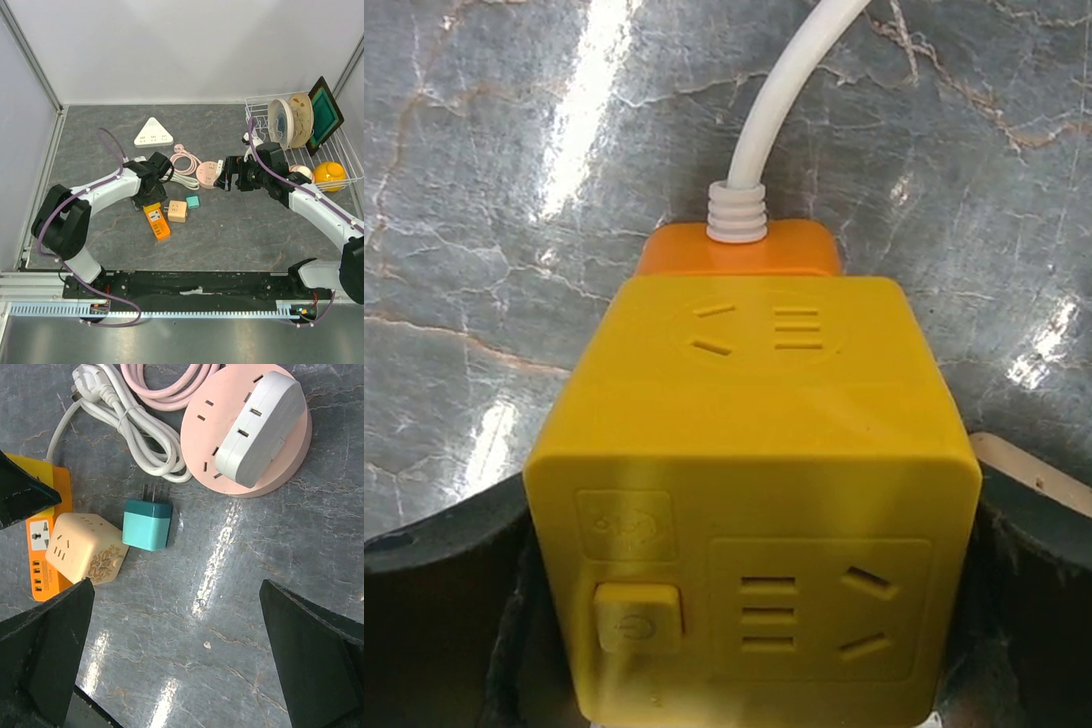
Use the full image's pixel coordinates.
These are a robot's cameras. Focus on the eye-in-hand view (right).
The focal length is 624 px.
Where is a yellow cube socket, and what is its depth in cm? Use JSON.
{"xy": [750, 444], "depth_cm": 8.0}
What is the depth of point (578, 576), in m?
0.086
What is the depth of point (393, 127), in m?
0.142
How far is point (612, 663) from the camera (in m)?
0.092
